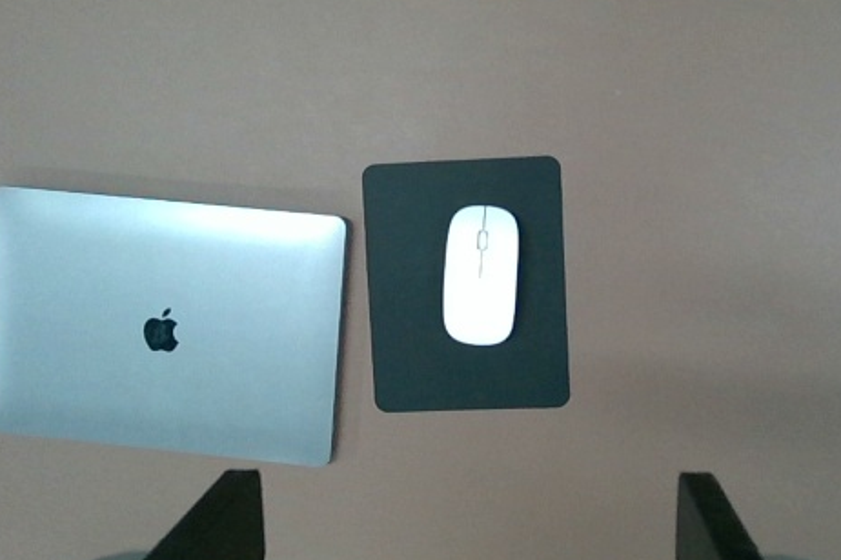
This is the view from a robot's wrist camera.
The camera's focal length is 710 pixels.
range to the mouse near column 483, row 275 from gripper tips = 16 inches.
